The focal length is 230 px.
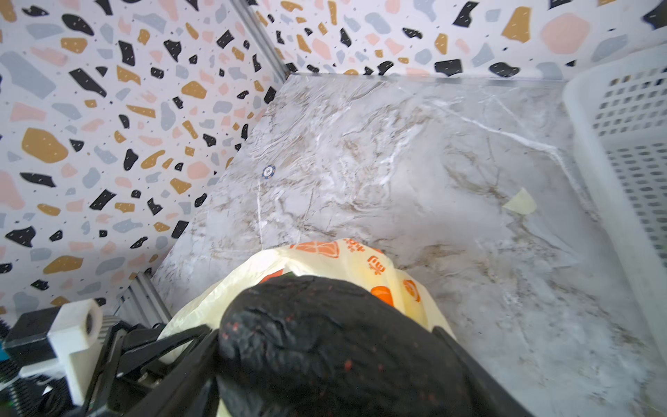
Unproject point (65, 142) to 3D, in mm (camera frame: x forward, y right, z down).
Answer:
(488, -551, -124)

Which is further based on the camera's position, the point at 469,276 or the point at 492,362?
the point at 469,276

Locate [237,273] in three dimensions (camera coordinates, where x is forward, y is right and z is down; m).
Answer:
(0.247, -0.096, 0.066)

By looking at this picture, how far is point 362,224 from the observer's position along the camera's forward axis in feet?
1.41

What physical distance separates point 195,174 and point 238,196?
193 millimetres

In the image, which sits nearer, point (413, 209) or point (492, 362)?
point (492, 362)

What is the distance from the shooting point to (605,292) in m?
0.27

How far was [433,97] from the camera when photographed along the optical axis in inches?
18.98

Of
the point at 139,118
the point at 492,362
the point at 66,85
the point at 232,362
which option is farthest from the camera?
the point at 139,118

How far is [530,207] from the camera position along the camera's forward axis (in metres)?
0.33

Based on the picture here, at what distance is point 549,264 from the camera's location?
0.29 meters

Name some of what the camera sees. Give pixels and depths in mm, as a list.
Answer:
- near-black knobbly toy fruit (335,346): 68 mm

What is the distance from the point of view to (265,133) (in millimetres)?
683

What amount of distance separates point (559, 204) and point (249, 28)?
2.672 feet

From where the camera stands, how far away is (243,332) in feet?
0.25

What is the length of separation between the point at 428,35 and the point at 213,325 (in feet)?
1.93

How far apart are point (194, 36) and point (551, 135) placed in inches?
30.99

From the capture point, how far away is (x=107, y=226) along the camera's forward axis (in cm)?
58.0
